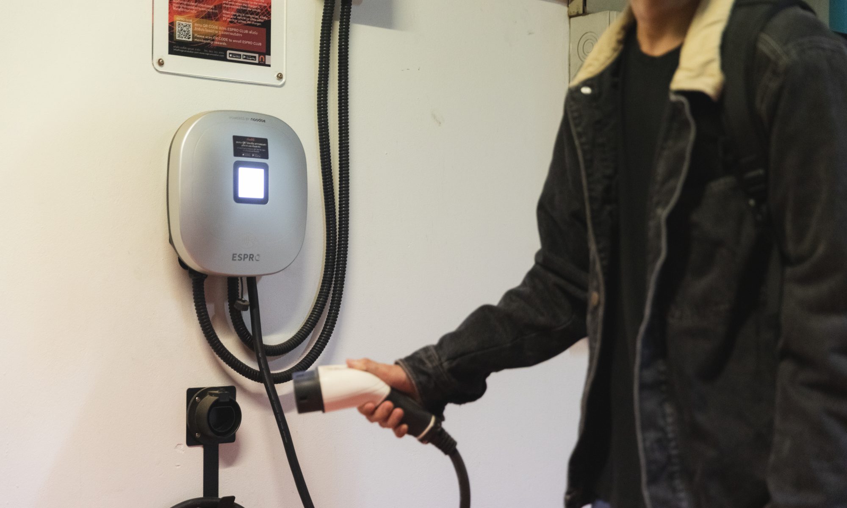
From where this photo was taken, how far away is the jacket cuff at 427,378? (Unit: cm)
Close to 174.8 centimetres.

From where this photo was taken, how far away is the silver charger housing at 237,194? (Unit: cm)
Close to 216.7 centimetres.

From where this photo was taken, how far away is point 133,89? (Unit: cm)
Close to 221.4 centimetres.

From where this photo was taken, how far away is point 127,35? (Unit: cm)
Close to 220.8 centimetres.

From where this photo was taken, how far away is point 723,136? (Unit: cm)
Close to 144.6 centimetres.

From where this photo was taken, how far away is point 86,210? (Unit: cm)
Close to 217.7 centimetres.

